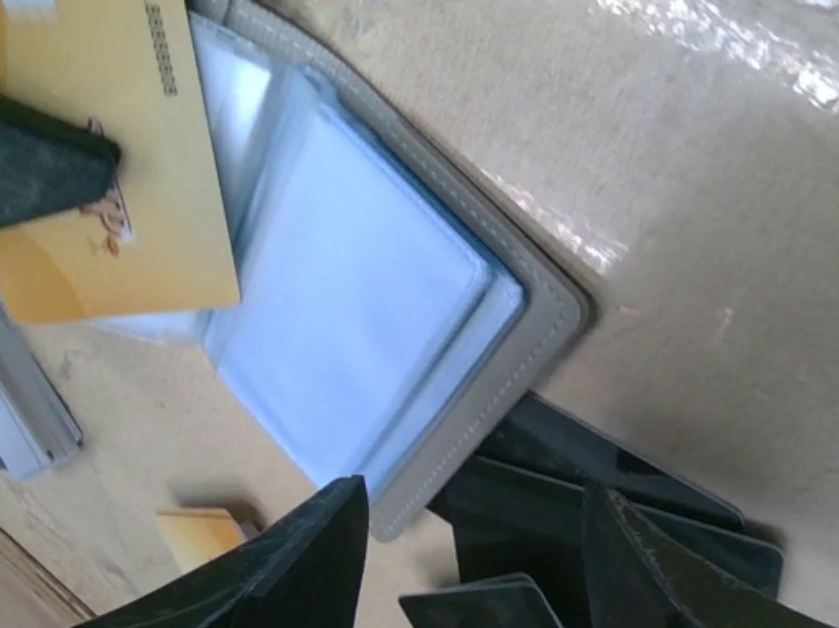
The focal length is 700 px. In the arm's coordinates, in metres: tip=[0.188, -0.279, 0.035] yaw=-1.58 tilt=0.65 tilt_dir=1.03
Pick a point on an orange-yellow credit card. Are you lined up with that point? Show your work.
Orange-yellow credit card: at (79, 49)
Where the gripper would land if lowered vertically: (534, 441)
Offset right in the image ≈ -0.090 m
Offset up in the image ≈ 0.082 m
Image right, in the arm's axes = (cos(yaw), sin(yaw)) = (cos(-1.58), sin(-1.58)) = (-0.009, -1.000)
Image up, in the arm's axes = (-sin(yaw), cos(yaw)) = (1.000, -0.009)
Move = offset right * image right + offset up * image up = -0.090 * (-0.009, -1.000) + 0.082 * (1.000, -0.009) = (0.083, 0.089) m
Target = tip + move = (0.188, -0.279) + (0.083, 0.089) = (0.271, -0.190) m
Distance to move = sqrt(0.083^2 + 0.089^2) = 0.122 m
Lined up (within 0.02 m)? 0.122 >= 0.02, so no
